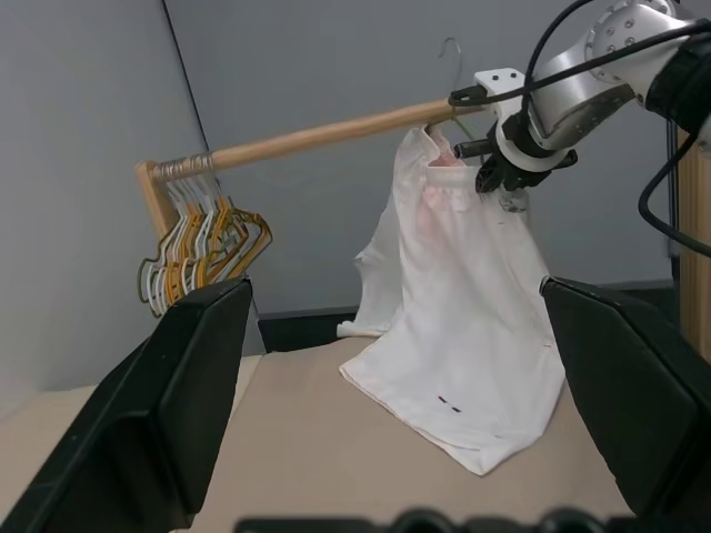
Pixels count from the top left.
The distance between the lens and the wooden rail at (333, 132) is 61.9 cm.
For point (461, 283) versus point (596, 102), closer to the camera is point (596, 102).
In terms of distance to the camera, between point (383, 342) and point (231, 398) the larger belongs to point (383, 342).
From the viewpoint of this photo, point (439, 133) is 58.4 cm away.
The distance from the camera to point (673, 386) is 6.3 cm.
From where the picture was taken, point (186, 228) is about 63.1 cm away.
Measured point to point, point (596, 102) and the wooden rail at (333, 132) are 36.8 cm apart.
